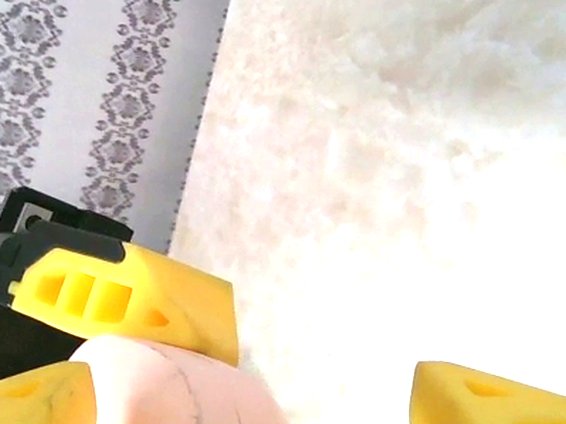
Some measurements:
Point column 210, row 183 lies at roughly 64.2 cm from the camera.
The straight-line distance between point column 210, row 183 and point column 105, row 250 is 50.5 cm.
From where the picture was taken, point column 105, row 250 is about 14.0 cm away.
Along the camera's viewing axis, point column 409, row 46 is 42.8 cm out.
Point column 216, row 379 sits 10.5 cm from the camera.
